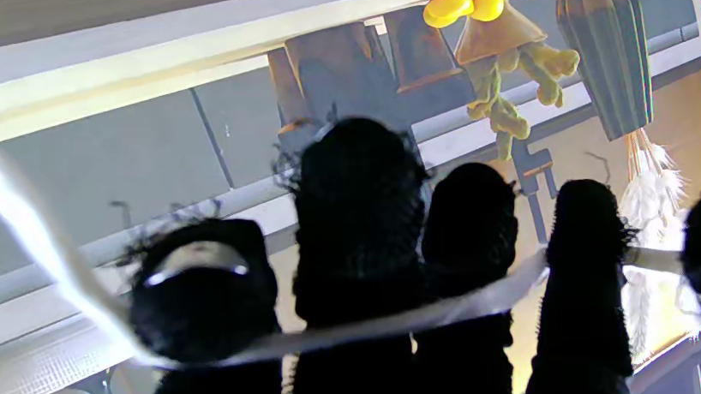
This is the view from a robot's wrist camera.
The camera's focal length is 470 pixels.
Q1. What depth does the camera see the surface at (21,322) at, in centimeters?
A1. ~35.1 centimeters.

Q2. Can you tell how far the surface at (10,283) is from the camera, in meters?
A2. ~0.348 meters.

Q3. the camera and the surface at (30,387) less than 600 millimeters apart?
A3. Yes.

